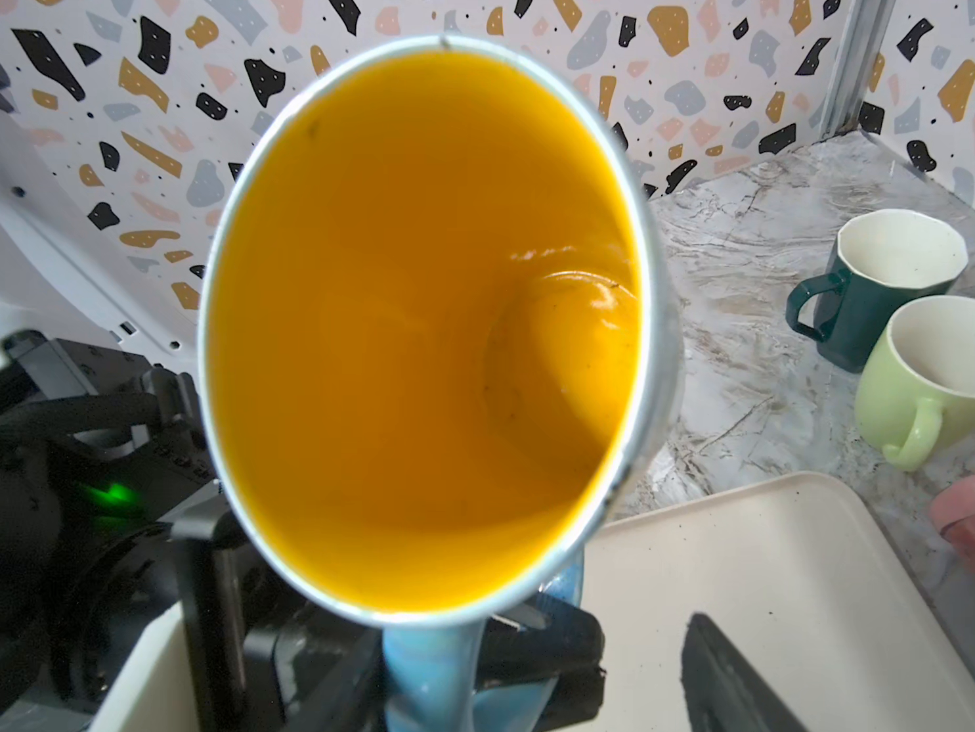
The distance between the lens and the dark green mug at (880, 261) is 38cm.
